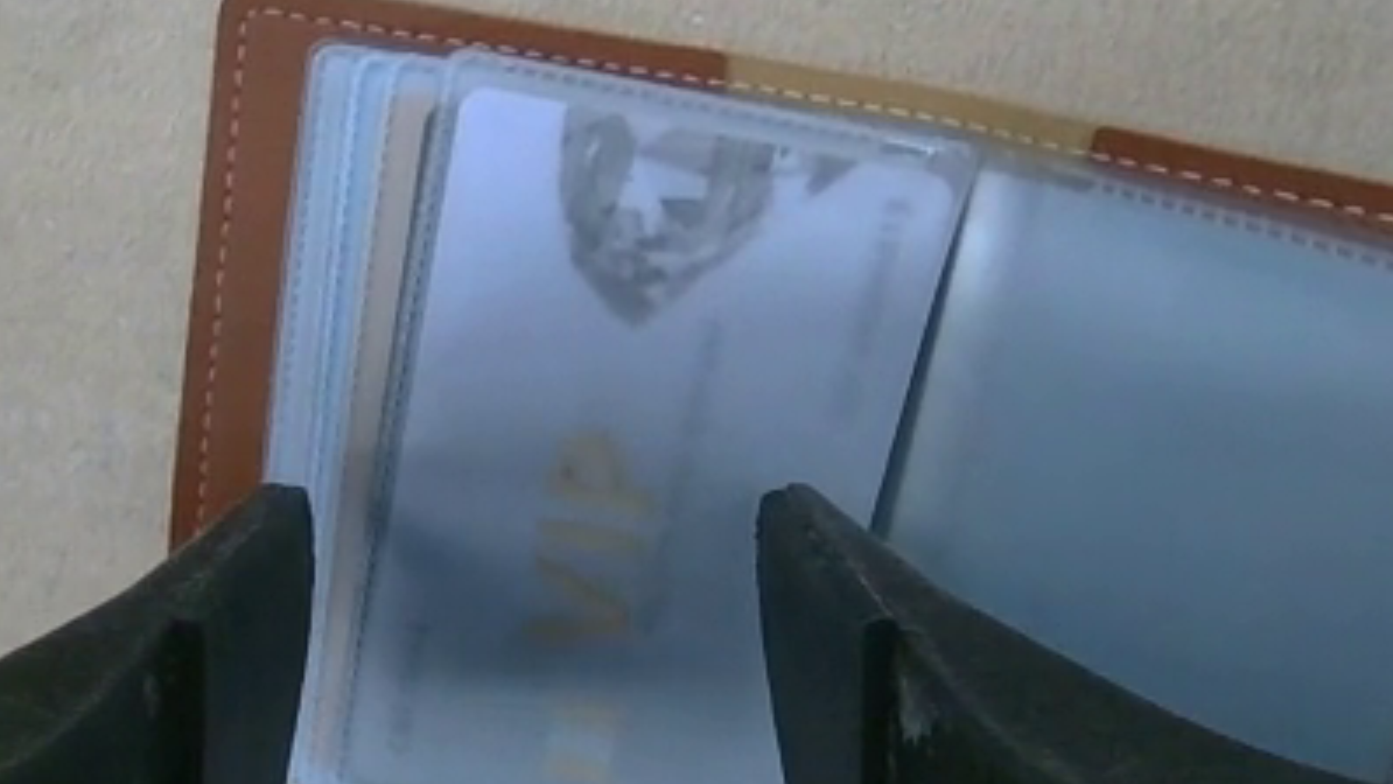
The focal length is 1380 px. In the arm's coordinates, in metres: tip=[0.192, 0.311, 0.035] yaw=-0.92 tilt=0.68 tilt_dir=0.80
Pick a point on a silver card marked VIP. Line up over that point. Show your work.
Silver card marked VIP: at (610, 439)
Going straight down, the gripper lands at: (547, 484)
Offset right in the image ≈ 0.007 m
Offset up in the image ≈ 0.006 m
Image right, in the arm's axes = (cos(yaw), sin(yaw)) = (cos(-0.92), sin(-0.92)) = (0.606, -0.796)
Image up, in the arm's axes = (-sin(yaw), cos(yaw)) = (0.796, 0.606)
Move = offset right * image right + offset up * image up = 0.007 * (0.606, -0.796) + 0.006 * (0.796, 0.606) = (0.009, -0.002) m
Goal = tip + move = (0.192, 0.311) + (0.009, -0.002) = (0.201, 0.309) m
Distance to move = sqrt(0.009^2 + (-0.002)^2) = 0.009 m
Lined up before moving (within 0.02 m)? 0.009 < 0.02, so yes
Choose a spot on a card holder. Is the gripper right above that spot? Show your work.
Card holder: at (236, 271)
Going straight down, the gripper lands at: (547, 484)
Offset right in the image ≈ -0.039 m
Offset up in the image ≈ 0.023 m
Image right, in the arm's axes = (cos(yaw), sin(yaw)) = (cos(-0.92), sin(-0.92)) = (0.606, -0.796)
Image up, in the arm's axes = (-sin(yaw), cos(yaw)) = (0.796, 0.606)
Move = offset right * image right + offset up * image up = -0.039 * (0.606, -0.796) + 0.023 * (0.796, 0.606) = (-0.005, 0.045) m
Goal = tip + move = (0.192, 0.311) + (-0.005, 0.045) = (0.187, 0.356) m
Distance to move = sqrt((-0.005)^2 + 0.045^2) = 0.045 m
Lined up (within 0.02 m)? 0.045 >= 0.02, so no
